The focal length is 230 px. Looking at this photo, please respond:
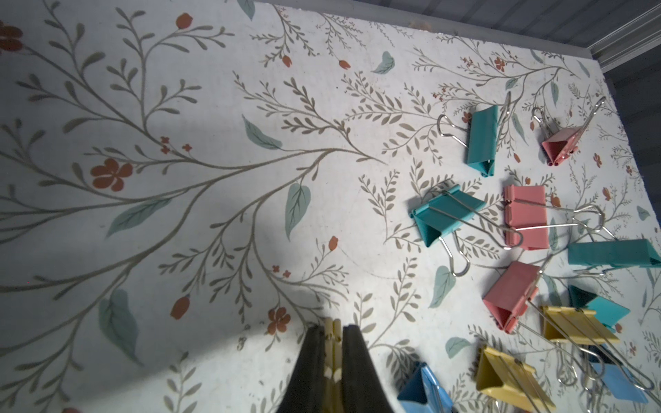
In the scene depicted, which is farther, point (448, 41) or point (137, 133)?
point (448, 41)

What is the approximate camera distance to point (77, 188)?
0.105 metres

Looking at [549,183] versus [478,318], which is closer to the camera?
[478,318]

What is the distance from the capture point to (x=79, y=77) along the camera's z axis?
0.113 meters

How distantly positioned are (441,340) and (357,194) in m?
0.109

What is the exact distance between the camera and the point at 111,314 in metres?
0.101

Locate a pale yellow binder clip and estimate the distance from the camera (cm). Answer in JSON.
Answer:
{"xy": [331, 340], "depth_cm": 9.4}

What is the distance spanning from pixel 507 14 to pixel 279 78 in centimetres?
30.9

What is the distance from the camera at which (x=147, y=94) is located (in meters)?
0.122

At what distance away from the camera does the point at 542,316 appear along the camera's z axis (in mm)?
191

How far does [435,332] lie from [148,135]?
0.667 ft

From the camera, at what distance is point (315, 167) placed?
0.485 feet

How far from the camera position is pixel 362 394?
0.198 ft

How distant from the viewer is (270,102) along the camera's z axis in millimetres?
145

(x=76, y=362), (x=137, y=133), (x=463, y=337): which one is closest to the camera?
(x=76, y=362)

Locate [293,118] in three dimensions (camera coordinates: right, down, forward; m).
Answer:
(-0.024, -0.053, 0.149)

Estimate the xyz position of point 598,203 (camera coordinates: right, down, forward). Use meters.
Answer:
(0.305, -0.003, 0.262)

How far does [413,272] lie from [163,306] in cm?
14.5
